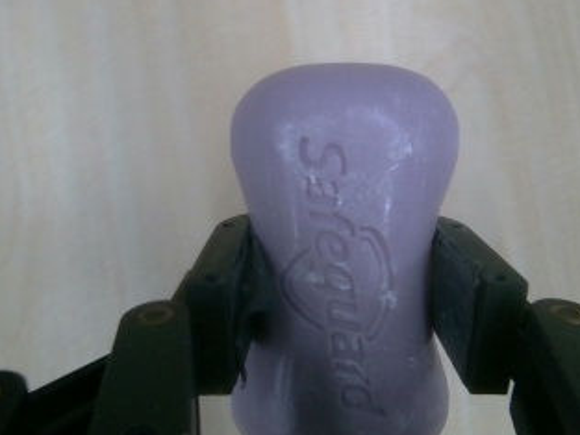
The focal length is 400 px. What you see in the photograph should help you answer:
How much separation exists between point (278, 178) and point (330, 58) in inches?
4.27

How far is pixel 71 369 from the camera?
0.542ft

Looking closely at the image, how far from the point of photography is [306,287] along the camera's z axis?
7.2 cm

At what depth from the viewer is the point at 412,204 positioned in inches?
2.77

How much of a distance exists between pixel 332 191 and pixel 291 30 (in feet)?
0.376

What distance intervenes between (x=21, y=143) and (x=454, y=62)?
0.578ft

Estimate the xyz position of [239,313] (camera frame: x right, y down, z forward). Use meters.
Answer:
(-0.009, 0.017, 0.072)

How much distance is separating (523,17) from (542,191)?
0.234 feet

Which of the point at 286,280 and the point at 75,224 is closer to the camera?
the point at 286,280

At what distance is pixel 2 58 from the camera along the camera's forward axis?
16.0 cm

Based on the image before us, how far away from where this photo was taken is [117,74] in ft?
0.525

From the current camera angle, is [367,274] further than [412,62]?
No

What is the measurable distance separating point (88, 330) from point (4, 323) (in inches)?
1.32

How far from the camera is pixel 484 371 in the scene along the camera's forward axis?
0.226 feet

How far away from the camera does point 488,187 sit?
0.534ft

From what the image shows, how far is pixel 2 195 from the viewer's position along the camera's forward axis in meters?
0.162

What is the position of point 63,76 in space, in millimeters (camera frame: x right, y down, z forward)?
(-89, -56, 160)

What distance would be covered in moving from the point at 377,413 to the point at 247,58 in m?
0.135

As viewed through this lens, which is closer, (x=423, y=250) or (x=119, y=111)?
(x=423, y=250)

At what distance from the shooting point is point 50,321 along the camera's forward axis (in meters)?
0.164

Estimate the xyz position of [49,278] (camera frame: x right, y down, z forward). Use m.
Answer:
(-0.097, 0.025, 0.164)
